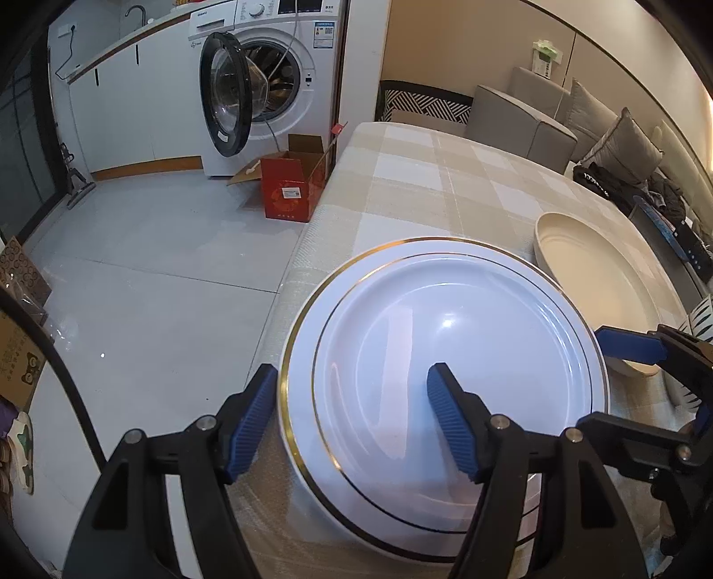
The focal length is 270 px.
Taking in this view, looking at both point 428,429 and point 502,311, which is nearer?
point 428,429

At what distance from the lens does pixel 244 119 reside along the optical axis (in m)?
0.597

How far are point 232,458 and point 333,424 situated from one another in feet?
0.167

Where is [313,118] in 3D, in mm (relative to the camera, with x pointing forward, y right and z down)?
(858, -155, -663)

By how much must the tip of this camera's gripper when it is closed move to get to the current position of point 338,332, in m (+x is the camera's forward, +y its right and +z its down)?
(0.001, -0.008, -0.017)

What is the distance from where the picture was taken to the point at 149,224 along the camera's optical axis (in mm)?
877

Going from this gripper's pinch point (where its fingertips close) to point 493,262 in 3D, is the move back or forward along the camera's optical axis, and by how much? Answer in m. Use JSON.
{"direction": "forward", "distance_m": 0.033}

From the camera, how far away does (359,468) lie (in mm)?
97

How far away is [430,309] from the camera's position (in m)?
0.152

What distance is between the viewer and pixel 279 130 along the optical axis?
2.921 feet

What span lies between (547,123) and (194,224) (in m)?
1.278

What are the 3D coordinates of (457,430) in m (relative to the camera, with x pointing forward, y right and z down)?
(0.080, 0.035, 0.046)

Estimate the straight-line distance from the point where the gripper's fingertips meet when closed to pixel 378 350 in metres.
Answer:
0.015

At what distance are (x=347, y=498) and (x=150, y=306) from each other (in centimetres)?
82.9

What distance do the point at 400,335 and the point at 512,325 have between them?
7.3cm

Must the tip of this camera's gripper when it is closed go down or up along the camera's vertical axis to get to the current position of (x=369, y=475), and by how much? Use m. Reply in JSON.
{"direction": "down", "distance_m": 0.040}

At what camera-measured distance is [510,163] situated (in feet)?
1.249

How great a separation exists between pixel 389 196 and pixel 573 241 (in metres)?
0.214

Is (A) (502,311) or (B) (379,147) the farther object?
(B) (379,147)

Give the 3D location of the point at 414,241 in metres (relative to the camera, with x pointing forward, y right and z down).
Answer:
(0.172, 0.039, -0.036)

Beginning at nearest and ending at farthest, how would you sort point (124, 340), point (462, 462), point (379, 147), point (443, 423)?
1. point (462, 462)
2. point (443, 423)
3. point (379, 147)
4. point (124, 340)

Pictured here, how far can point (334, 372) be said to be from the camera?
122 mm

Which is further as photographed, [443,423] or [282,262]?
[282,262]

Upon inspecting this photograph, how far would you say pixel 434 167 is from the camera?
0.304 metres

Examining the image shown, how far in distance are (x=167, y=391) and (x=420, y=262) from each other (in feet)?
2.165

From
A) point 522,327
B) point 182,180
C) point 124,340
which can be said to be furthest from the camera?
point 182,180

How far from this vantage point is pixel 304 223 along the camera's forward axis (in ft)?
3.016
